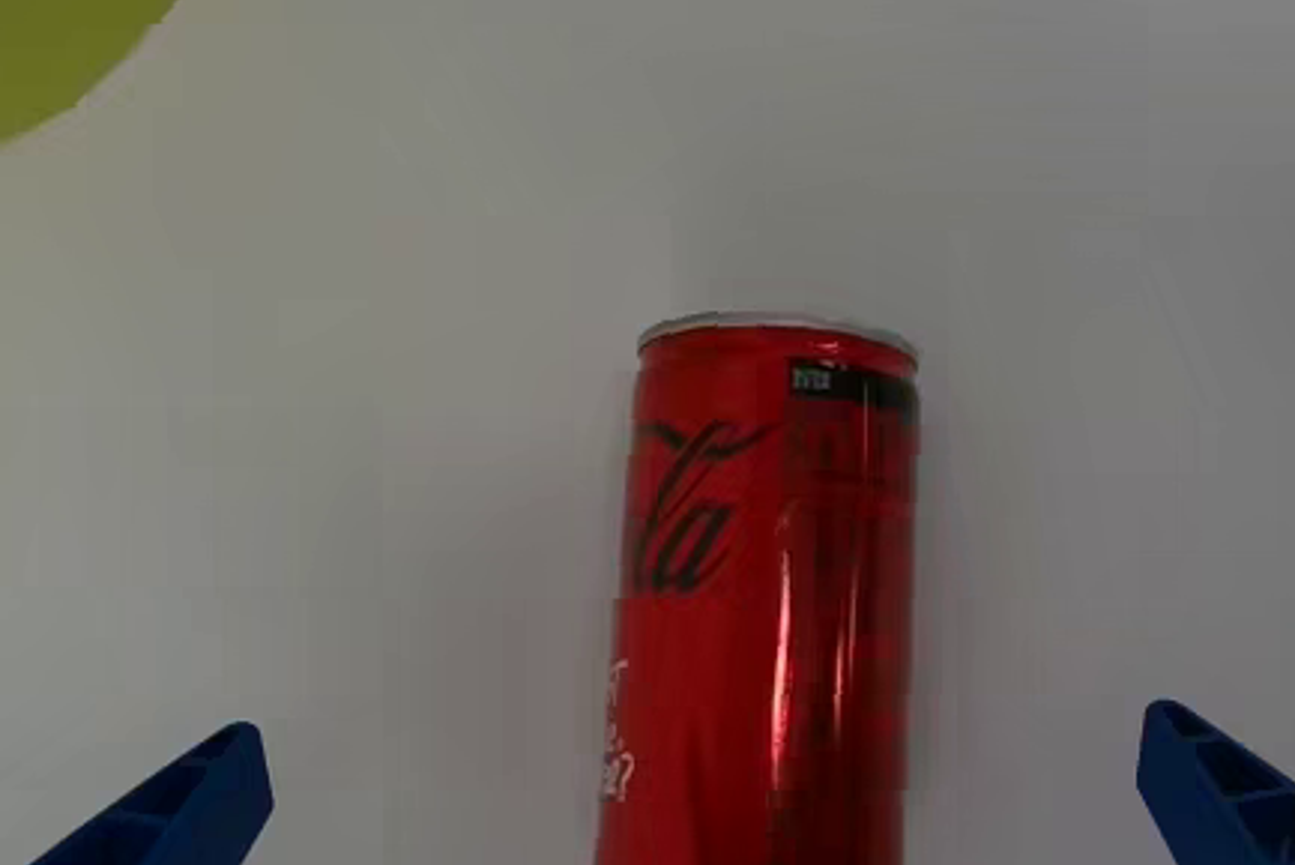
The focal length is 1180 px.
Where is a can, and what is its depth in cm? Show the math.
Pixel: (761, 633)
Edges: (613, 642), (912, 655)
Size in the image = √((912 - 613)² + (655 - 642)²) = 299 px
True size ≈ 5.1 cm
Distance = focal length × true size / size in the image = 1180 × 5.1 / 299 = 20.1 cm
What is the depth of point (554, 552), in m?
0.244
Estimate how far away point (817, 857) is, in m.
0.182
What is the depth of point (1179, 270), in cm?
23.5
